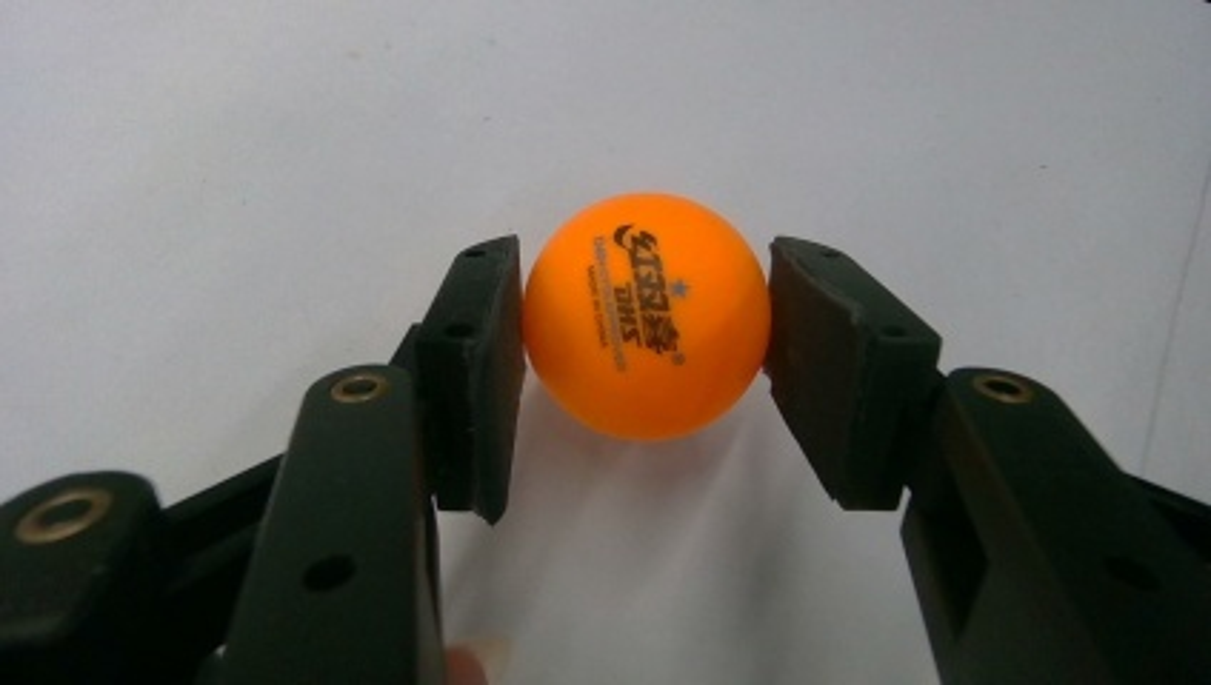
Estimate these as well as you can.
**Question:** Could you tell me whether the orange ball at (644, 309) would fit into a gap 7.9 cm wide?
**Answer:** yes

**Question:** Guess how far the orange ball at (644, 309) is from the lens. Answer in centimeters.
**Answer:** Roughly 8.2 cm.

